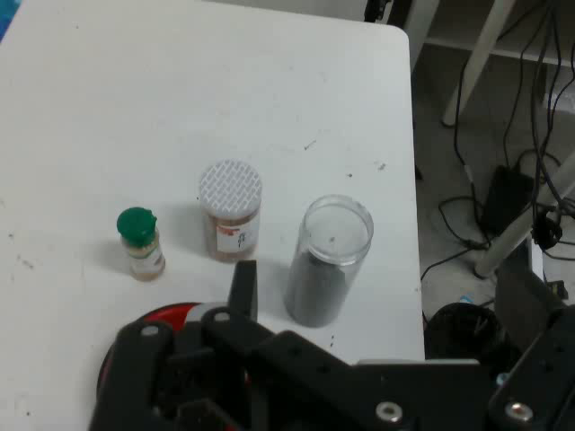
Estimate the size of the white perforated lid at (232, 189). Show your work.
Actual span ≈ 6.1 cm
Edge pixels: (199, 189), (260, 189)
Apparent span = 260 - 199 = 61 px
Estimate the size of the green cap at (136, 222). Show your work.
Actual span ≈ 3.9 cm
Edge pixels: (136, 207), (136, 246)
Apparent span = 246 - 207 = 39 px
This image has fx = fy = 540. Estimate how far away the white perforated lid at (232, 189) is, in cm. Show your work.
Distance = focal length * actual span / apparent span = 540 * 6.1 / 61 = 54.0 cm
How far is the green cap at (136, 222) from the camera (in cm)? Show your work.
Distance = focal length * actual span / apparent span = 540 * 3.9 / 39 = 54.0 cm
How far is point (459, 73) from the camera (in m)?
1.579
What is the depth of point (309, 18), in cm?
85.4
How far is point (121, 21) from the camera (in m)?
0.818
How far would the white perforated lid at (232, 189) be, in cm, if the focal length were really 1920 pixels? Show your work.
Distance = focal length * actual span / apparent span = 1920 * 6.1 / 61 = 192.0 cm
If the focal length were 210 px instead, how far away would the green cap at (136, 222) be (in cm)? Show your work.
Distance = focal length * actual span / apparent span = 210 * 3.9 / 39 = 21.0 cm
